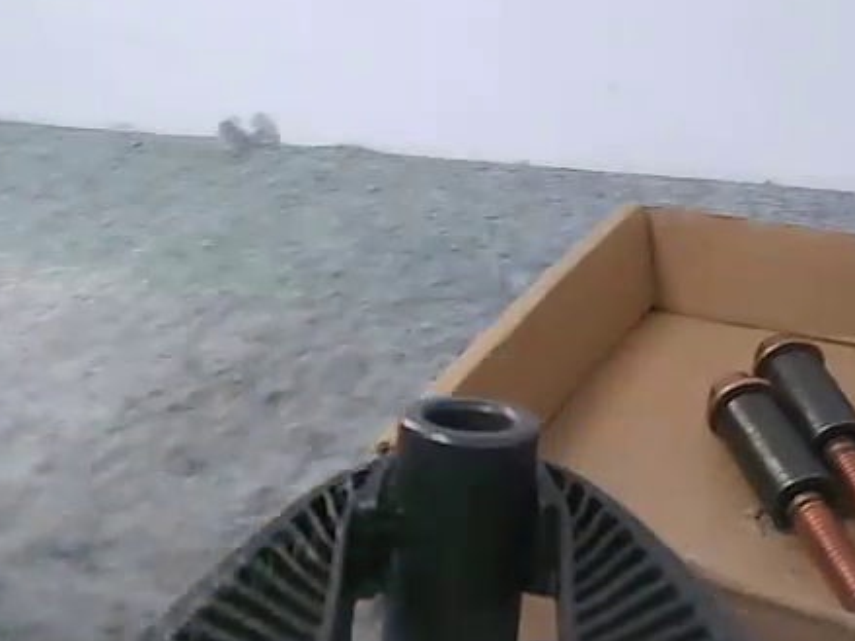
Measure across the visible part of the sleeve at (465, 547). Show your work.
Actual size ≈ 1.9 cm
Edges: (389, 544), (537, 550)
Size in pixels = √((537 − 389)² + (550 − 544)²) = 148 px
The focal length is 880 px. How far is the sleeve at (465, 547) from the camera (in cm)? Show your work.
Distance from the camera = focal length × actual size ÷ size in pixels = 880 × 1.9 ÷ 148 = 11.3 cm
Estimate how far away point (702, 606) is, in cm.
9.0
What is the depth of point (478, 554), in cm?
11.2
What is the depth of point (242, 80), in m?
0.525
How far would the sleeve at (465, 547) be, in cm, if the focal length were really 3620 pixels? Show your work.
Distance from the camera = focal length × actual size ÷ size in pixels = 3620 × 1.9 ÷ 148 = 46.5 cm
